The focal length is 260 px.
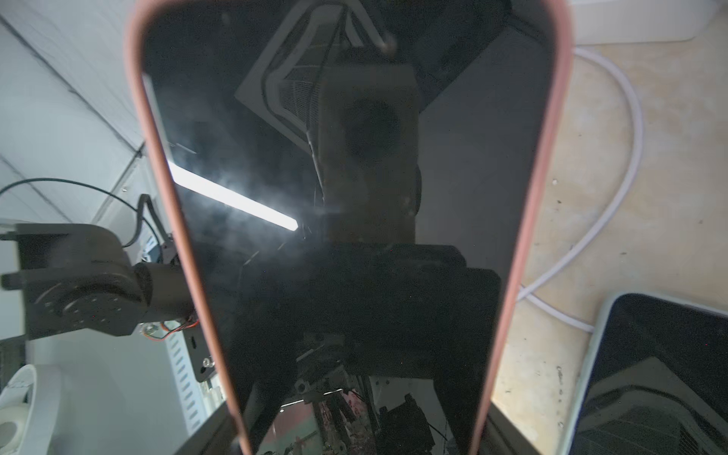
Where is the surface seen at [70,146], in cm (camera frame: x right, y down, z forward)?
(-43.7, -13.1, 38.4)

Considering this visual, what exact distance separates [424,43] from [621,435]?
220 millimetres

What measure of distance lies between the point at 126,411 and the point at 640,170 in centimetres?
62.8

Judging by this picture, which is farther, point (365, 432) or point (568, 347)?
point (568, 347)

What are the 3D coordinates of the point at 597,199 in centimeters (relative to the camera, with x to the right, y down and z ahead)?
(15.8, -2.5, 16.9)

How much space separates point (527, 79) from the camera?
4.5 centimetres

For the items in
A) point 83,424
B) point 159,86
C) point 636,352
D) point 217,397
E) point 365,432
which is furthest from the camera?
point 83,424

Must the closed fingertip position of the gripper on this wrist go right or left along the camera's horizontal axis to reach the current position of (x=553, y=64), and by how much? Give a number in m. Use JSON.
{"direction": "right", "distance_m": 0.028}

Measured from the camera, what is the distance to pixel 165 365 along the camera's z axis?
1.140 ft

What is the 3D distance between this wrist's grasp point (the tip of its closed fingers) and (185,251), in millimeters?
76

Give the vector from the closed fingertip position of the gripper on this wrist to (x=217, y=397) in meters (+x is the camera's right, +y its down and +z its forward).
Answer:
(-0.172, 0.121, 0.203)

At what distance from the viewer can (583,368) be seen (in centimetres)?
16.0

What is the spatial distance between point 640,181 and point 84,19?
0.580m

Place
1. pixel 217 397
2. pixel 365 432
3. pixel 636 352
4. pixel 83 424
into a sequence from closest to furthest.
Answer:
pixel 365 432, pixel 636 352, pixel 217 397, pixel 83 424

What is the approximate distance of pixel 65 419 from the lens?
422 millimetres

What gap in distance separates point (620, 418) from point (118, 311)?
387 mm

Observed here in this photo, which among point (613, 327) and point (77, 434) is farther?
point (77, 434)

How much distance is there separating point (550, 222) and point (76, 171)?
25.03 inches

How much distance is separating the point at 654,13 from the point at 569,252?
148 millimetres

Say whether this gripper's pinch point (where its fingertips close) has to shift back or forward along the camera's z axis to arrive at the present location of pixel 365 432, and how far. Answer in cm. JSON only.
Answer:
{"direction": "back", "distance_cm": 2.5}

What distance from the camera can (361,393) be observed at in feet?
0.236

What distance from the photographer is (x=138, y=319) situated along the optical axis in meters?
0.254

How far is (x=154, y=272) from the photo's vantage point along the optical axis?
25.8cm

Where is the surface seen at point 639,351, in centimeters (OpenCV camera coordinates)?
(16.0, 6.0, 14.6)

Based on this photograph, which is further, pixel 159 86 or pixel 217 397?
pixel 217 397

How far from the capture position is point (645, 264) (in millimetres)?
155

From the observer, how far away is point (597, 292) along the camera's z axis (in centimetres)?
16.3
